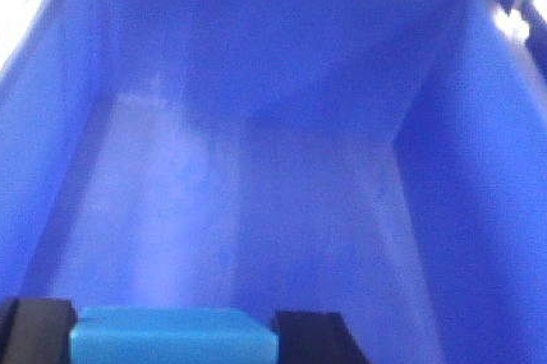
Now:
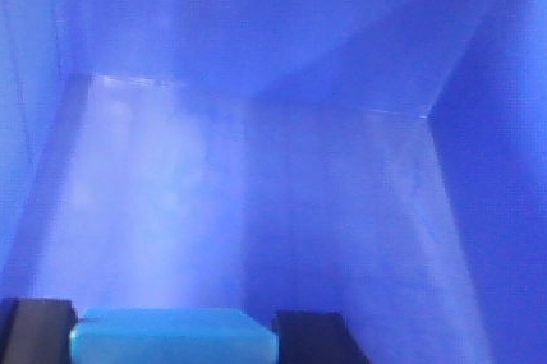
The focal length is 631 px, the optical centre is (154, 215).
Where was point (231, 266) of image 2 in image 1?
[228, 244]
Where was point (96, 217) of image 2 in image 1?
[119, 202]
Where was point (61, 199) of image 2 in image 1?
[91, 187]
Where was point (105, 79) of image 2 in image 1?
[127, 100]
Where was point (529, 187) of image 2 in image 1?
[465, 183]
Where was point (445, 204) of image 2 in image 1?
[405, 208]
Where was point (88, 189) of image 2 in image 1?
[113, 181]
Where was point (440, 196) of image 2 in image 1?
[401, 202]
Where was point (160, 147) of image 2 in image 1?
[172, 153]
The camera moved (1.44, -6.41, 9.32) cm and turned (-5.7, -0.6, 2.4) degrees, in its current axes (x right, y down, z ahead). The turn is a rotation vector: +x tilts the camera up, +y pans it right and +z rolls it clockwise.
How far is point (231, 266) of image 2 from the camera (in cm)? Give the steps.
Same point in image 1: (228, 244)
Lens distortion: small
With the camera's turn undone = (228, 244) rotated by (5.7, 0.6, -2.4) degrees = (235, 178)
Parallax in y = 178 - 266 = -88 px
Pixels from centre = 178 - 215 = -37 px
Depth = (focal length * move down - pixels from centre * move ahead) / parallax = (631 * (-6.41) - (-37) * 9.32) / (-88) = (-4044.71 - (-344.84)) / (-88) = -3699.87 / (-88) = 42.0 cm
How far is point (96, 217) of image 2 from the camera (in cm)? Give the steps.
Same point in image 1: (119, 202)
Lens distortion: small
With the camera's turn undone = (119, 202) rotated by (5.7, 0.6, -2.4) degrees = (124, 140)
Parallax in y = 140 - 217 = -77 px
Pixels from centre = 140 - 215 = -75 px
Depth = (focal length * move down - pixels from centre * move ahead) / parallax = (631 * (-6.41) - (-75) * 9.32) / (-77) = (-4044.71 - (-699)) / (-77) = -3345.71 / (-77) = 43.5 cm
